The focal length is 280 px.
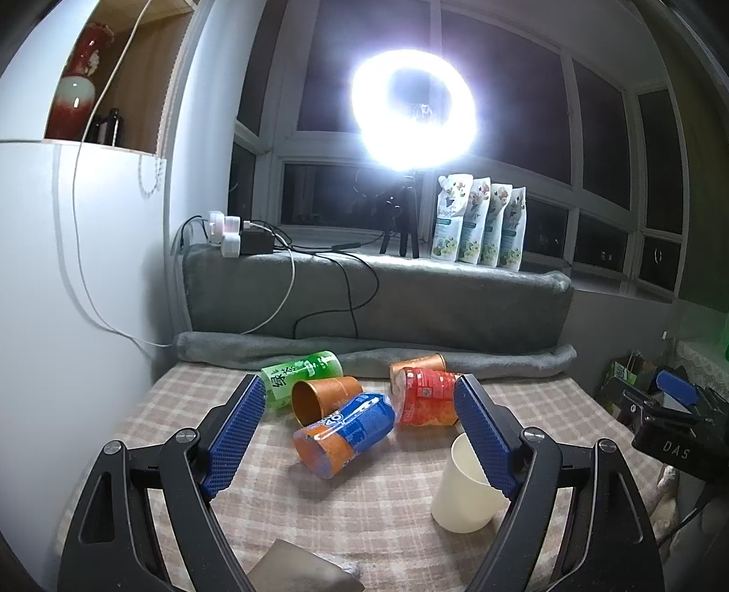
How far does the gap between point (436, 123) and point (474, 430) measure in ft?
2.103

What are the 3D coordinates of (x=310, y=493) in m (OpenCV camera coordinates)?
(-0.057, 0.210, 0.245)

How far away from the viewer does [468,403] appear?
0.319 feet

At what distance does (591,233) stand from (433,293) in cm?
151.1

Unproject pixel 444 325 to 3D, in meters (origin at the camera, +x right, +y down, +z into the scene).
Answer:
(0.154, 0.057, 0.526)

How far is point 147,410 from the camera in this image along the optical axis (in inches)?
11.98

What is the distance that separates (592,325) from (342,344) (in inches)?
24.89

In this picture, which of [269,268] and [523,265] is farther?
[523,265]

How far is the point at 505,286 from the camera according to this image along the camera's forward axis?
1.682 feet

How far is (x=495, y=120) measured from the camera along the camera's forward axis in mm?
1119

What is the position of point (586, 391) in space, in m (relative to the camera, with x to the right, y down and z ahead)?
(0.670, 0.282, 0.622)

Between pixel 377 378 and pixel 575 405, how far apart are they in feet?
1.287

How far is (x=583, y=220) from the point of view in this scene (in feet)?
4.113

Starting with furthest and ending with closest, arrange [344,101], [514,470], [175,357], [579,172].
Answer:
[579,172] > [344,101] > [175,357] > [514,470]

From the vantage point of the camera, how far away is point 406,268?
499 mm

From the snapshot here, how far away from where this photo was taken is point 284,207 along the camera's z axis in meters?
1.212

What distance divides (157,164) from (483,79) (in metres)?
1.483

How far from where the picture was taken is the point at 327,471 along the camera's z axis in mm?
258

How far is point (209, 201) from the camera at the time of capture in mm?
619

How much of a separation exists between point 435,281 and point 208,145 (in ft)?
2.024

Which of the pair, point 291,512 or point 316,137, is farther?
point 316,137

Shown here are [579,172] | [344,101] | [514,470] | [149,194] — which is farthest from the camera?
[579,172]
